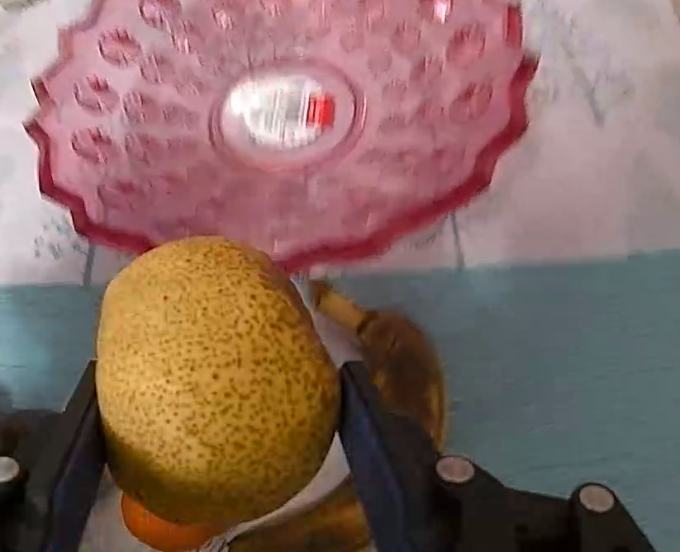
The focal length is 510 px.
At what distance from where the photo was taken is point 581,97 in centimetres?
29.2

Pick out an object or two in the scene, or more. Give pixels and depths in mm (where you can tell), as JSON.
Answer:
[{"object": "brown banana", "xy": [398, 365], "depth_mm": 214}, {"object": "pink glass fruit bowl", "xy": [282, 101]}, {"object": "speckled yellow pear", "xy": [212, 382], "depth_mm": 90}]

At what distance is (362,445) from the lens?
95mm

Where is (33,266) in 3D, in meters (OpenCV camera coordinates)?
(-0.189, -0.004, 0.272)

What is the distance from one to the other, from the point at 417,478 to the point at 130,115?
0.27 m

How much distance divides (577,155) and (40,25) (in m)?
0.47

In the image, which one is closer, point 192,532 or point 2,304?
point 192,532

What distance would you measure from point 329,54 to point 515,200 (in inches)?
6.04

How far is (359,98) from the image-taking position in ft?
0.98

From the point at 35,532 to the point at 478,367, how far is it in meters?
0.21

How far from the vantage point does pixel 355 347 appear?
24.4cm

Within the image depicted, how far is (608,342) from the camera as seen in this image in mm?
235

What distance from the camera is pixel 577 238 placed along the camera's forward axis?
0.26 metres

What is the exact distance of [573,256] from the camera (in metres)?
0.25

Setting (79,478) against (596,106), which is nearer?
(79,478)

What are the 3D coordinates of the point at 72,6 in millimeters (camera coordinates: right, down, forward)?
(-243, -258, 378)

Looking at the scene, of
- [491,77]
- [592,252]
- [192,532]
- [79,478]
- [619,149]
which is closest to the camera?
[79,478]

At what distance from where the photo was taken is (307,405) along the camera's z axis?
0.10 m
